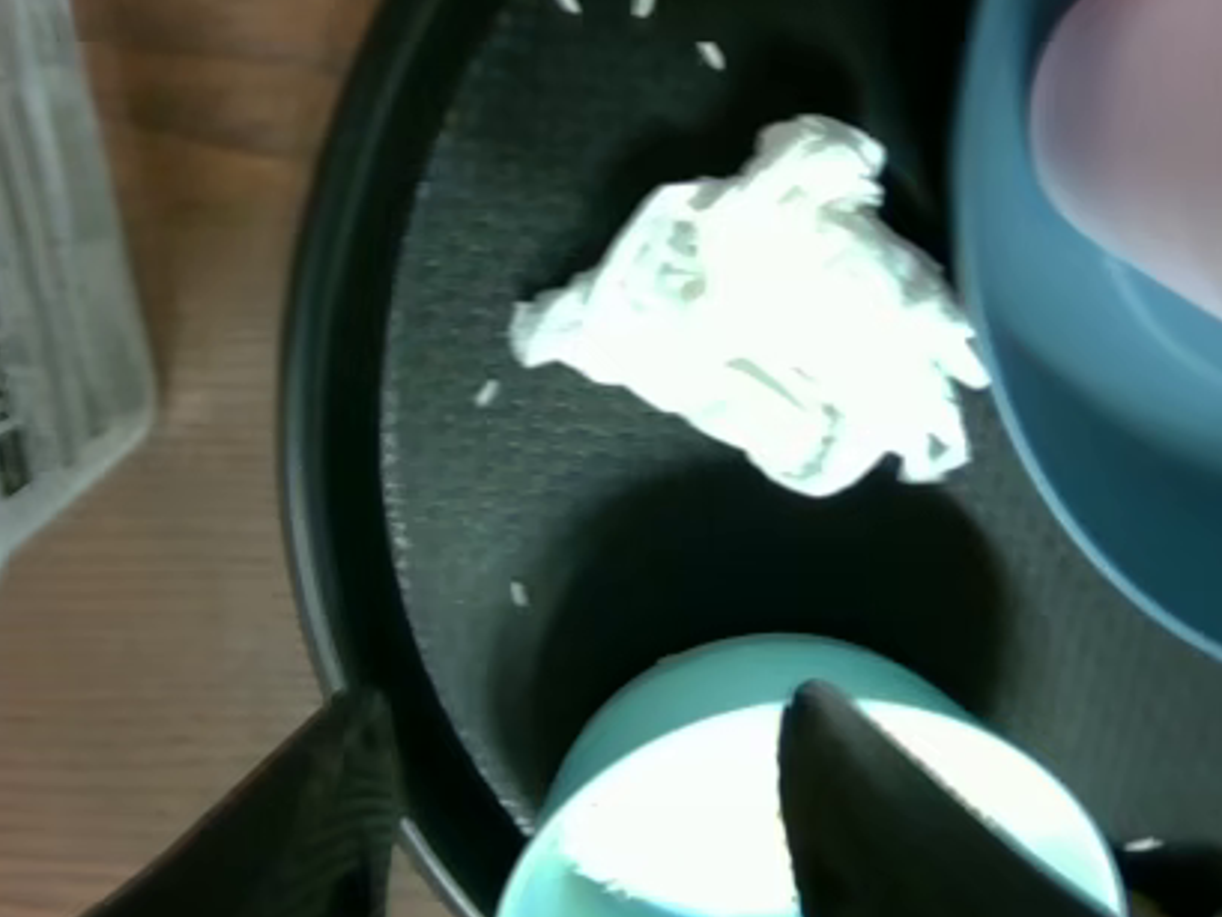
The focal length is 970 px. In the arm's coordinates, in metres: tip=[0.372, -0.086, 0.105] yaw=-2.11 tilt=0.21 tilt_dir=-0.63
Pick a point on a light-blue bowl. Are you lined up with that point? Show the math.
Light-blue bowl: pixel (691, 721)
Going straight down, the gripper lands at: (574, 424)
Offset right in the image ≈ 0.021 m
Offset up in the image ≈ -0.043 m
Image right, in the arm's axes = (cos(yaw), sin(yaw)) = (cos(-2.11), sin(-2.11)) = (-0.513, -0.858)
Image up, in the arm's axes = (-sin(yaw), cos(yaw)) = (0.858, -0.513)
Move = offset right · image right + offset up · image up = 0.021 · (-0.513, -0.858) + (-0.043) · (0.858, -0.513) = (-0.048, 0.004) m
Goal = tip + move = (0.372, -0.086) + (-0.048, 0.004) = (0.324, -0.082) m
Length of the move = √((-0.048)² + 0.004²) = 0.048 m
Lined up (within 0.02 m)? 0.048 ≥ 0.02, so no
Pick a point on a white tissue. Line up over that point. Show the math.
White tissue: pixel (766, 315)
Going straight down, the gripper lands at: (574, 424)
Offset right in the image ≈ 0.034 m
Offset up in the image ≈ 0.027 m
Image right, in the arm's axes = (cos(yaw), sin(yaw)) = (cos(-2.11), sin(-2.11)) = (-0.513, -0.858)
Image up, in the arm's axes = (-sin(yaw), cos(yaw)) = (0.858, -0.513)
Move = offset right · image right + offset up · image up = 0.034 · (-0.513, -0.858) + 0.027 · (0.858, -0.513) = (0.006, -0.043) m
Goal = tip + move = (0.372, -0.086) + (0.006, -0.043) = (0.378, -0.129) m
Length of the move = √(0.006² + (-0.043)²) = 0.043 m
Lined up already (within 0.02 m)? 0.043 ≥ 0.02, so no
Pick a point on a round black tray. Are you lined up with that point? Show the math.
Round black tray: pixel (527, 109)
Going straight down, the gripper lands at: (574, 424)
Offset right in the image ≈ -0.010 m
Offset up in the image ≈ 0.064 m
Image right, in the arm's axes = (cos(yaw), sin(yaw)) = (cos(-2.11), sin(-2.11)) = (-0.513, -0.858)
Image up, in the arm's axes = (-sin(yaw), cos(yaw)) = (0.858, -0.513)
Move = offset right · image right + offset up · image up = -0.010 · (-0.513, -0.858) + 0.064 · (0.858, -0.513) = (0.060, -0.024) m
Goal = tip + move = (0.372, -0.086) + (0.060, -0.024) = (0.432, -0.110) m
Length of the move = √(0.060² + (-0.024)²) = 0.065 m
Lined up (within 0.02 m)? 0.065 ≥ 0.02, so no
